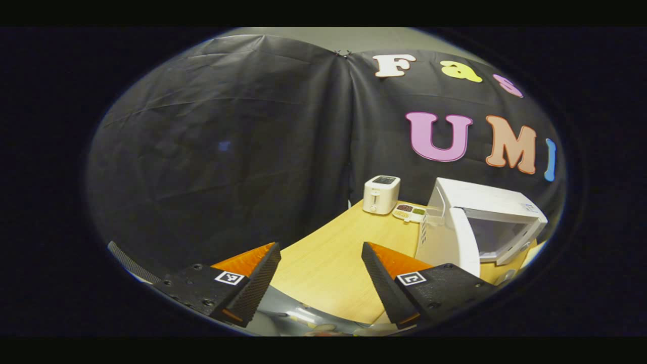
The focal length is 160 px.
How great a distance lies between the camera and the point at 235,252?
1.765ft

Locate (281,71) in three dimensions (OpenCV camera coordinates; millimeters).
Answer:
(-164, -503, 470)

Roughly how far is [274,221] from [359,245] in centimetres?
37.2

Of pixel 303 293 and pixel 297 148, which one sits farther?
pixel 297 148

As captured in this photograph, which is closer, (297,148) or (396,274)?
(396,274)

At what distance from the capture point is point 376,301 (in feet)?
0.768

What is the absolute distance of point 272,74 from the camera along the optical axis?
45.3 centimetres

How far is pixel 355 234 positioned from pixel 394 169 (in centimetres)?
44.4

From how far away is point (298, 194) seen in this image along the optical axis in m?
0.684

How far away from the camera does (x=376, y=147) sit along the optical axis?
77.1 cm

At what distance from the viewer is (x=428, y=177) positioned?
2.114 ft

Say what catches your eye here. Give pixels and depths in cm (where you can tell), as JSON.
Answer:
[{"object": "wooden table", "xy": [333, 253], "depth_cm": 40.4}, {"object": "white microwave", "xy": [486, 202]}, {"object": "white toaster", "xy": [381, 194], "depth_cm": 58.8}]

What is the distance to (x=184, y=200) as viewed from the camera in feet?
1.226

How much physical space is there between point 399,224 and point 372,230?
4.81 inches

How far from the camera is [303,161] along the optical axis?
2.161ft

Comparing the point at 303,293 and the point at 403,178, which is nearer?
the point at 303,293

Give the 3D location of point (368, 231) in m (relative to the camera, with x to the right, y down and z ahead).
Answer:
(0.154, 0.182, 0.508)

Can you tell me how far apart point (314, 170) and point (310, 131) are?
0.651 ft
